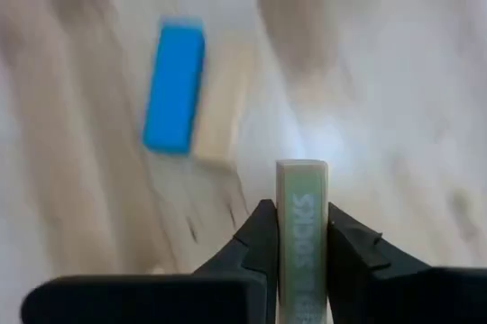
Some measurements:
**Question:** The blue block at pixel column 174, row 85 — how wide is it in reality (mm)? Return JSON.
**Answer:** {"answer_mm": 30}

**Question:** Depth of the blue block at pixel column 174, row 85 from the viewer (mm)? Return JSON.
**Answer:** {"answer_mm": 184}

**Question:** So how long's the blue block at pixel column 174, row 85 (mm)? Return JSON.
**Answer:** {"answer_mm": 83}

